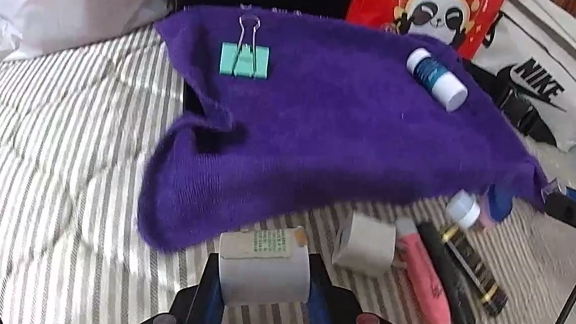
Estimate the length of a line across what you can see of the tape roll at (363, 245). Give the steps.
Actual size ≈ 3.3 cm
Opposite edges: (357, 273), (374, 217)
Size in the image = sqrt((374 - 357)^2 + (273 - 217)^2) = 59 px
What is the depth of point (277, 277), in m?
0.10
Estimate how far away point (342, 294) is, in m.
0.09
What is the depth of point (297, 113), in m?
0.24
